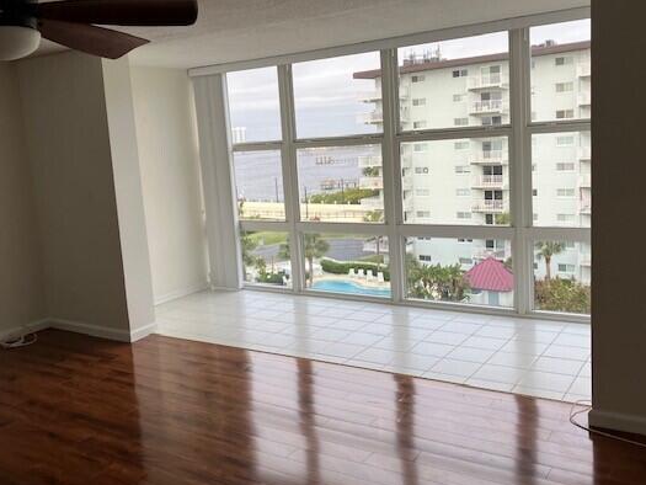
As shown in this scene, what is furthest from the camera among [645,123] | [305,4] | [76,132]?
[76,132]

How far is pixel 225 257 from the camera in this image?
21.8 feet

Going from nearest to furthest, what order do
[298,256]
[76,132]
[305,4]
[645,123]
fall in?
[645,123]
[305,4]
[76,132]
[298,256]

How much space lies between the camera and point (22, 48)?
207 centimetres

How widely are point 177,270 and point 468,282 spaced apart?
9.34ft

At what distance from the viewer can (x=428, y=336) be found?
4.76m

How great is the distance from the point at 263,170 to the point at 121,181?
188 cm

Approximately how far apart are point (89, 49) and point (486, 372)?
291cm

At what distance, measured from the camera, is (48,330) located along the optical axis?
17.6 ft

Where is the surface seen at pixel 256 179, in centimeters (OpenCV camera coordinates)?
(-68, -65, 647)

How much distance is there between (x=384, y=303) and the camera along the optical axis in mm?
5798

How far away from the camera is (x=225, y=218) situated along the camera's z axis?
6.60 meters

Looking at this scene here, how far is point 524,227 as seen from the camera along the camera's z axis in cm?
505

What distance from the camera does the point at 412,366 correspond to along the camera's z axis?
4.16m

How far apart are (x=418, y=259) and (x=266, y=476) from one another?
124 inches

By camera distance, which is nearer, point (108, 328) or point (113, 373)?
point (113, 373)

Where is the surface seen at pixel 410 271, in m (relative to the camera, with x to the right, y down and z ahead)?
(0.78, 0.26, 5.72)

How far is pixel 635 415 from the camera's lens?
3.06 meters

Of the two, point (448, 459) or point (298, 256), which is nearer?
point (448, 459)

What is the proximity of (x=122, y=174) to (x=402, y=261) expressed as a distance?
2518 mm

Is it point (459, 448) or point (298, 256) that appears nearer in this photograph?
point (459, 448)

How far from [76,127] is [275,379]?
250 centimetres

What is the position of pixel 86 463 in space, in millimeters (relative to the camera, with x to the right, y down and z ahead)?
(-1142, 1068, 3064)
